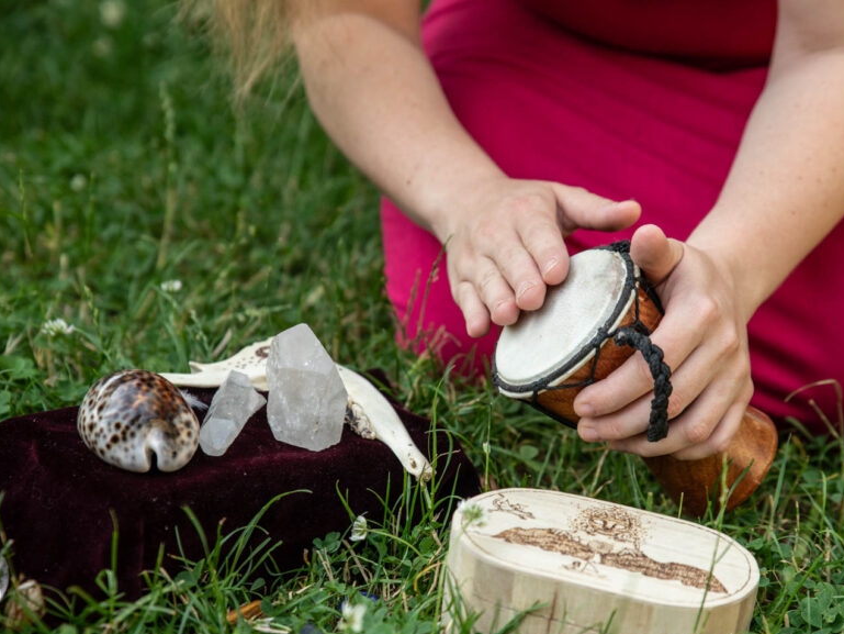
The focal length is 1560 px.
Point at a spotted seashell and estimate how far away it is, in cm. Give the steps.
Pixel: (138, 422)
Endpoints: (82, 402), (198, 443)
Size in the image = sqrt((198 - 82)^2 + (443 - 402)^2) = 123 px
Actual size ≈ 7.2 cm
Distance = focal length * actual size / size in the image = 1560 * 7.2 / 123 = 91.3 cm
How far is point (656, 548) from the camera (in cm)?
89.8
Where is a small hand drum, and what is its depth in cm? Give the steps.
Pixel: (598, 348)
Endpoints: (544, 303), (751, 490)
Size in the image = sqrt((751 - 544)^2 + (490 - 303)^2) = 279 px
Actual size ≈ 16.6 cm
Distance = focal length * actual size / size in the image = 1560 * 16.6 / 279 = 92.8 cm
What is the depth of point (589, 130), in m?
1.280
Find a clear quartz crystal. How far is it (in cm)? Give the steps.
Pixel: (304, 390)
Endpoints: (291, 327), (316, 451)
Size in the image = sqrt((316 - 291)^2 + (451 - 327)^2) = 126 px
Actual size ≈ 7.7 cm
Distance = focal length * actual size / size in the image = 1560 * 7.7 / 126 = 95.3 cm
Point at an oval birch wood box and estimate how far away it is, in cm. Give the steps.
Pixel: (599, 580)
Endpoints: (449, 549), (752, 614)
Size in the image = sqrt((752 - 449)^2 + (614 - 549)^2) = 310 px
Actual size ≈ 17.3 cm
Distance = focal length * actual size / size in the image = 1560 * 17.3 / 310 = 87.1 cm
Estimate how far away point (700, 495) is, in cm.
101.5
